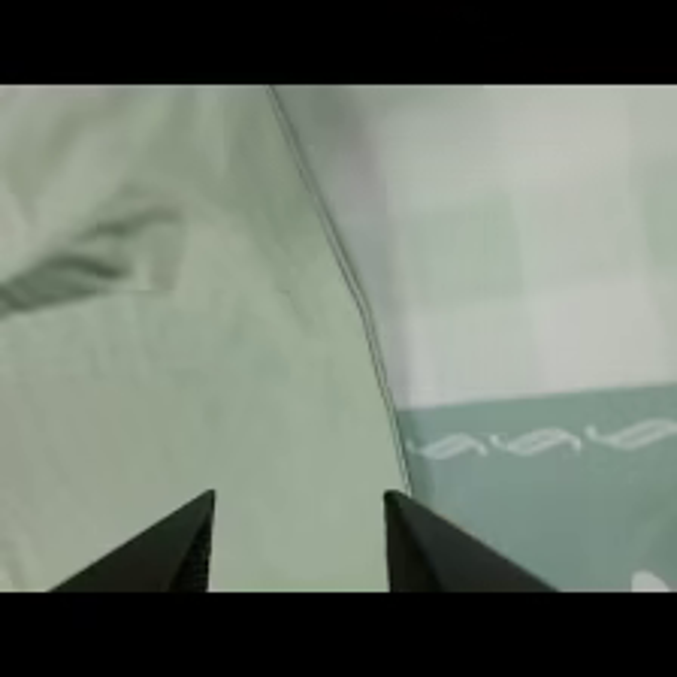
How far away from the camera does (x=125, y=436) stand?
1.279ft

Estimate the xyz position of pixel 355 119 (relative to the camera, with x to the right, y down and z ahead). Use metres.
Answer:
(0.024, -0.103, 0.277)

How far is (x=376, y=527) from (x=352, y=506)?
1.5cm

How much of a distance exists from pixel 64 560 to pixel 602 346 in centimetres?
35.0

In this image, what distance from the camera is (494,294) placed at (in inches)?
10.58

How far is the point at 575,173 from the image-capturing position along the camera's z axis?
0.243 meters

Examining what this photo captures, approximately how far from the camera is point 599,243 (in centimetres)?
24.5

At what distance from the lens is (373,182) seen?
0.281 meters

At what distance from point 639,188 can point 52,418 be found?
0.328 m

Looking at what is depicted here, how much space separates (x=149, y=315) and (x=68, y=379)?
77mm

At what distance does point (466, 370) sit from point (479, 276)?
3.8cm

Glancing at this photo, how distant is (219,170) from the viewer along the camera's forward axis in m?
0.312

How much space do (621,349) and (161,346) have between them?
215 mm

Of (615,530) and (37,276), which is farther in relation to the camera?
(37,276)

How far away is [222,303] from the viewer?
332mm

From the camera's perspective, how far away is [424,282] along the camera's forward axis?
0.921 feet

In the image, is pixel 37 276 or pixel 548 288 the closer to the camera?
pixel 548 288

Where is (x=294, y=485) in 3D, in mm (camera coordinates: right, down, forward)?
(0, 54, 341)

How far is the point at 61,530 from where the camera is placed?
17.26 inches

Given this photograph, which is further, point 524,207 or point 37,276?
point 37,276

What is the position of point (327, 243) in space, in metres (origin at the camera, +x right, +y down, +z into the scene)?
(0.015, -0.057, 0.296)
